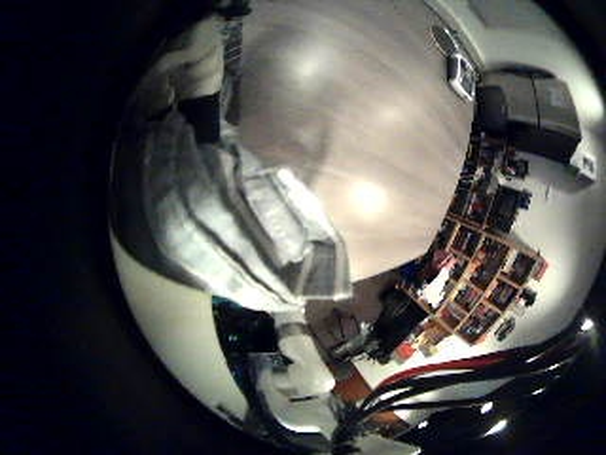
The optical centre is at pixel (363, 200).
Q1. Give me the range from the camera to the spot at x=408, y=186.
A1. 15.3 inches

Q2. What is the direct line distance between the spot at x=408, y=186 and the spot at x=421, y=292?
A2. 53.2 inches

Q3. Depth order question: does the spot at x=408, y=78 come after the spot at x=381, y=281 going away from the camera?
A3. no

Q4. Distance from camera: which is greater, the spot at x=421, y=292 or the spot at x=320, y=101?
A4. the spot at x=421, y=292

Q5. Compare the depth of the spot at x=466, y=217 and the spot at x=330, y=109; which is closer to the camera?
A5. the spot at x=330, y=109

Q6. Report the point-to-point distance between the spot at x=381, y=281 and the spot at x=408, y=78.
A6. 86.9 inches

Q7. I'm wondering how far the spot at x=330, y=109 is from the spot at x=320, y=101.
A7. 0.9 inches

